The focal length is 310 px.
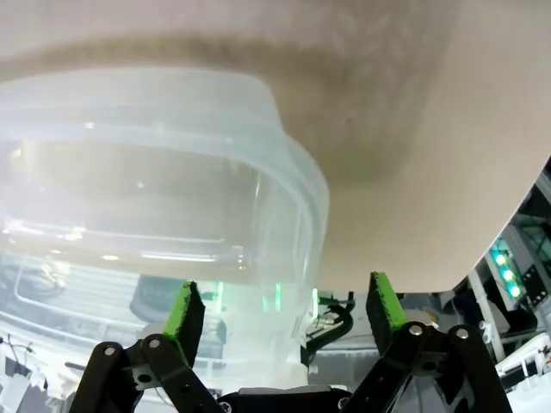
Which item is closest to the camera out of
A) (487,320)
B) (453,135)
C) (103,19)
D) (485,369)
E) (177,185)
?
(485,369)

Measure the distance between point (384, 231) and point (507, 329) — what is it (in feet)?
6.359

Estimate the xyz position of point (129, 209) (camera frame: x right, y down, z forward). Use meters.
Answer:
(-0.115, -0.003, 0.227)

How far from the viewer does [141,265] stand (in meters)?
0.277

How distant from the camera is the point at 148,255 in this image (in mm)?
266

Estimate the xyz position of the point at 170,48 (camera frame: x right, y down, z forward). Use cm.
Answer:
(-5.6, -8.8, 14.5)

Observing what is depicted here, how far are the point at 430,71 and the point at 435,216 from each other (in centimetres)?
12.3

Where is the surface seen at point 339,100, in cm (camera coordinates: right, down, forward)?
(3.6, -6.4, 16.8)

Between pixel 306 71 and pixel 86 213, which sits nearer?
pixel 306 71

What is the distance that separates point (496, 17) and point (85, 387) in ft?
0.841

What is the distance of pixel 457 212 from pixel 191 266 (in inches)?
9.28

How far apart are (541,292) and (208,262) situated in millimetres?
1255

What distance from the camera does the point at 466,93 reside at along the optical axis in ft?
0.519

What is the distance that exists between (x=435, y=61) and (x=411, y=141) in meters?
0.055

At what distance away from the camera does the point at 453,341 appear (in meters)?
0.092

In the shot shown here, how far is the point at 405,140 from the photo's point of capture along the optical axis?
7.29 inches

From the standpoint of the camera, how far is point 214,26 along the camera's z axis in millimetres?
138

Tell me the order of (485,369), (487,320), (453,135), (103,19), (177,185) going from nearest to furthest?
(485,369) < (103,19) < (453,135) < (177,185) < (487,320)

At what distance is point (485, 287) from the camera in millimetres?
1689

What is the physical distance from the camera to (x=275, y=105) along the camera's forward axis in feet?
0.562

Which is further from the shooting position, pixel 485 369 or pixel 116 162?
pixel 116 162

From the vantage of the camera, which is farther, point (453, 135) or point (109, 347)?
point (453, 135)

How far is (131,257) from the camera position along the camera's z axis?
10.61 inches
